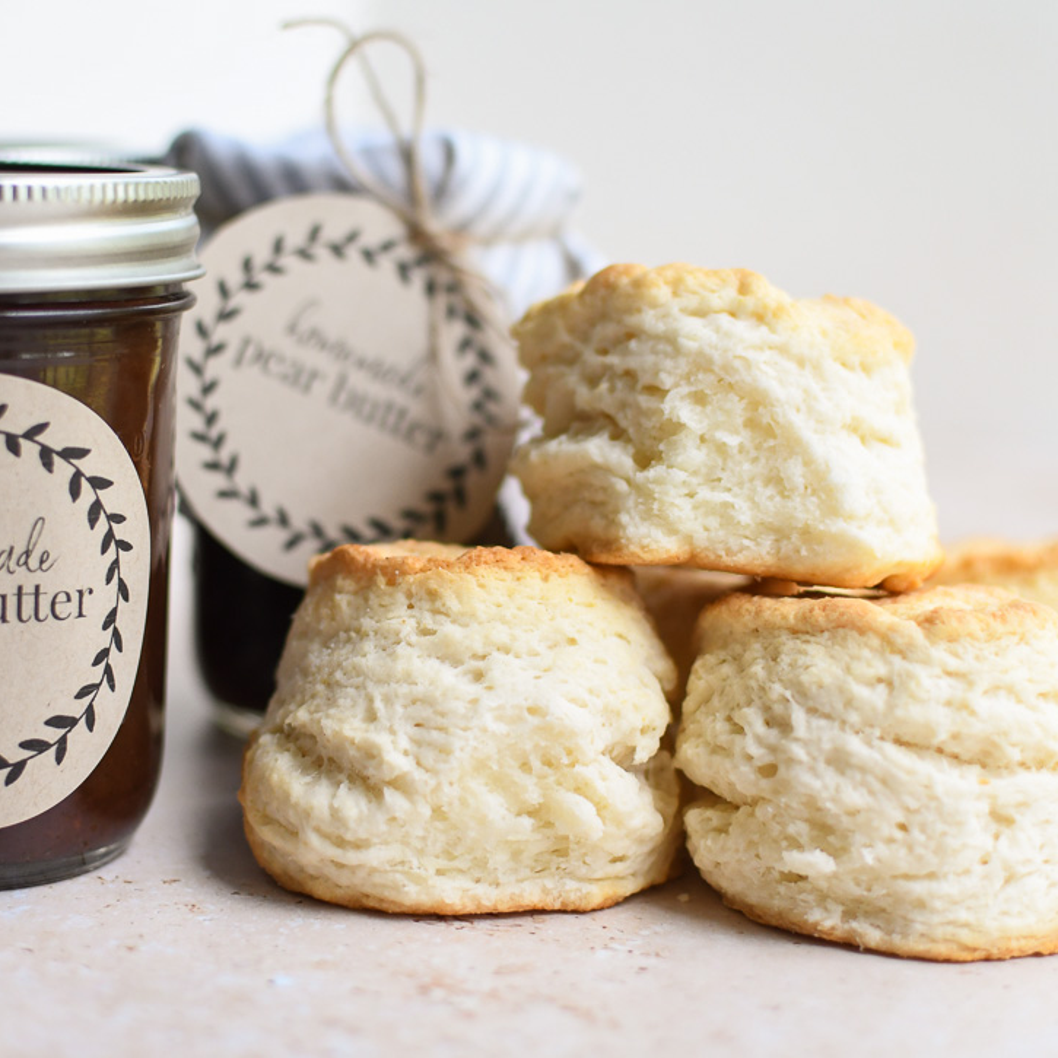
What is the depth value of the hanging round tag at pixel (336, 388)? Approx. 0.418m.
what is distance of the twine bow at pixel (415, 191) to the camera Approx. 0.414m.
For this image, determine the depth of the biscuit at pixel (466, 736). Approx. 0.324m.
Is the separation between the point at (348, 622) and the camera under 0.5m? Yep.
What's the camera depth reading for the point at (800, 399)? Approx. 0.333m.
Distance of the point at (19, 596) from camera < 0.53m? Yep.
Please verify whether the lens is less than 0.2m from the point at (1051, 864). Nope.
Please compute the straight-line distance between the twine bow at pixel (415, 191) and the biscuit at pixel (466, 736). Approx. 0.127m.
